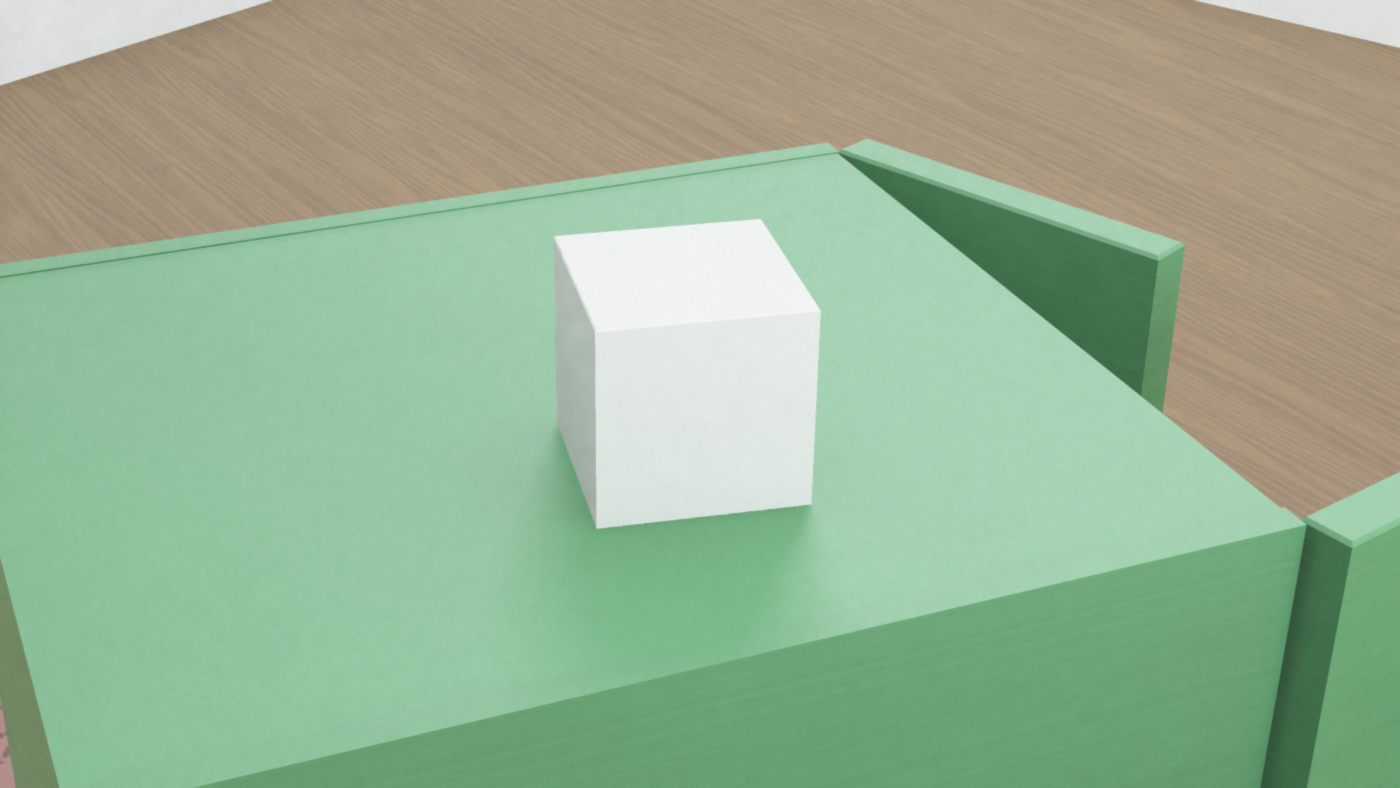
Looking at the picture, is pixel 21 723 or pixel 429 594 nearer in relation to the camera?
pixel 429 594

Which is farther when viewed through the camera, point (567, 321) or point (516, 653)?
point (567, 321)

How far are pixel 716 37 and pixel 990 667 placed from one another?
10.221 ft

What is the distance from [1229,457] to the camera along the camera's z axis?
7.616 ft

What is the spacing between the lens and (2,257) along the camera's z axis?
8.906 feet

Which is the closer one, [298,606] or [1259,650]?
[298,606]

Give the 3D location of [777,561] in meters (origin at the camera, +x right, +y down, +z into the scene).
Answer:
(0.016, 0.035, 0.447)

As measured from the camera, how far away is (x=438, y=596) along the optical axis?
1.423 feet

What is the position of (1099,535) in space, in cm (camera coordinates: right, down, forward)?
(8.5, 3.0, 45.8)

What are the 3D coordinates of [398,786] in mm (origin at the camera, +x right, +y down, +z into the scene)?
(-55, 72, 397)

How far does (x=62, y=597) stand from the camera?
431 millimetres

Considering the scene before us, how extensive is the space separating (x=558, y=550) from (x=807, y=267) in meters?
0.152

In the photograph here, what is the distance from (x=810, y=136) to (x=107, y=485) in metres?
2.695

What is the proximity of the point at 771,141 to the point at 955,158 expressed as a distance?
26.4cm

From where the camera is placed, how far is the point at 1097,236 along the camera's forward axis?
59.5 centimetres

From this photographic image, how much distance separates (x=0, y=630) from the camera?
1.704 ft

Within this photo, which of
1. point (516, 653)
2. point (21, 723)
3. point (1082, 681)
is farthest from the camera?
point (21, 723)

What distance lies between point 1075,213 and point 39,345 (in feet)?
0.924

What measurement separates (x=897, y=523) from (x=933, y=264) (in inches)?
5.23

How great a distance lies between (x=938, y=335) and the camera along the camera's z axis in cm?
54.0

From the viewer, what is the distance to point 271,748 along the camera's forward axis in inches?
15.31

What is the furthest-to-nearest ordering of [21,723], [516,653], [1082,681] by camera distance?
[21,723]
[1082,681]
[516,653]

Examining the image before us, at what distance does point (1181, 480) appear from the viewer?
47.9 cm
